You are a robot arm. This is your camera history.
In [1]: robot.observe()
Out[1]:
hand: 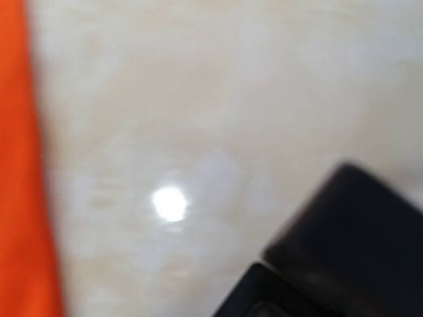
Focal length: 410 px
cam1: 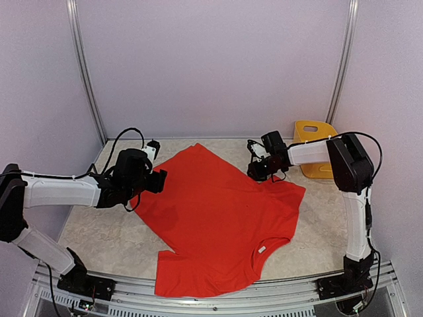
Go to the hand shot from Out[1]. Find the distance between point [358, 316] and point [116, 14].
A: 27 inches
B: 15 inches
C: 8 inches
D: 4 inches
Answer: D
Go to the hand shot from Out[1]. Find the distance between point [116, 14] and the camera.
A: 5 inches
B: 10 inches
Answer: A
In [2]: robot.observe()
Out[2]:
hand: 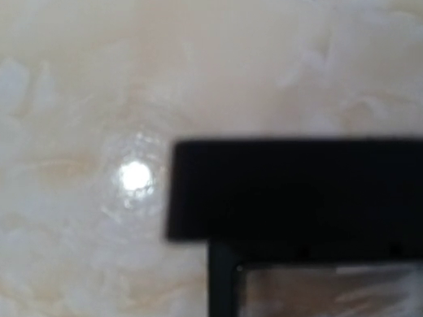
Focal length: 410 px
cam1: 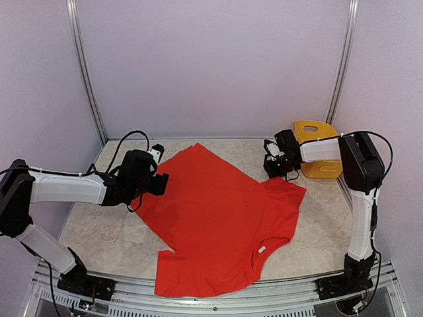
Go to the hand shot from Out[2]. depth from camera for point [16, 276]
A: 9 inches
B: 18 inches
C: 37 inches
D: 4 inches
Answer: D
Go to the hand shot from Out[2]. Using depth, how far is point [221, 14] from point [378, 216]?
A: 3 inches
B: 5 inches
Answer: A
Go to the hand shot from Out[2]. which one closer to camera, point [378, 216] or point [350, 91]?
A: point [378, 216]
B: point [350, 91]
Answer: A
